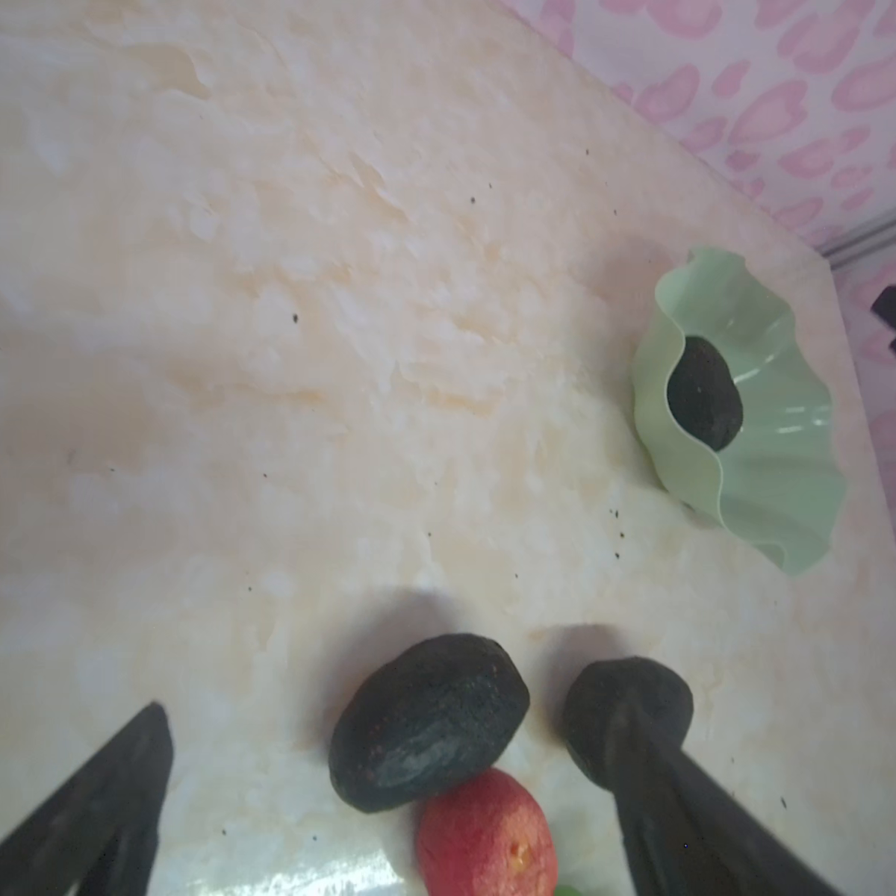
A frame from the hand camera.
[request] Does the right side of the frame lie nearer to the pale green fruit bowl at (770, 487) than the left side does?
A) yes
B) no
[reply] A)
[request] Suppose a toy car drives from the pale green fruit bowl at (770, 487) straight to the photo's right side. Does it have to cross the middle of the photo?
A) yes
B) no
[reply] B)
